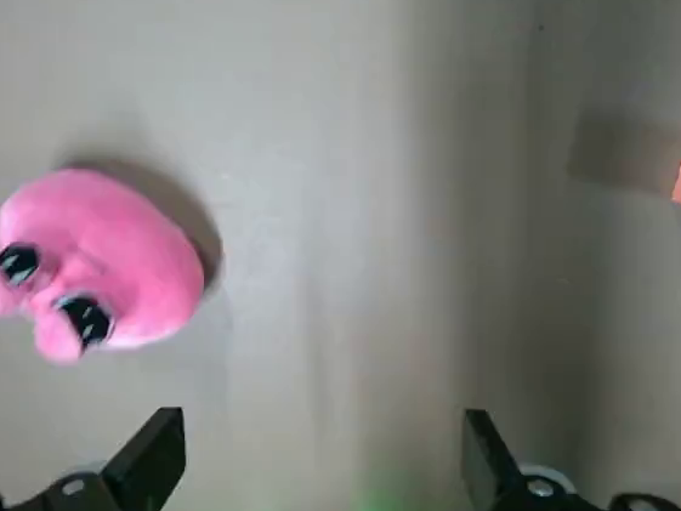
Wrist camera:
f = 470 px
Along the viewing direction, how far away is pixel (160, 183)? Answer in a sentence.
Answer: The depth is 51.0 centimetres.
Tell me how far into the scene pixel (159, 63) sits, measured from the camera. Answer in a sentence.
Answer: That's 47.3 centimetres.
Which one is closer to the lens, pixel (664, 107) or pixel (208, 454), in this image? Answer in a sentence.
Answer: The nearer one is pixel (664, 107).
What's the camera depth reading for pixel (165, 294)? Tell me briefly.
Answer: 45.1 centimetres or so.
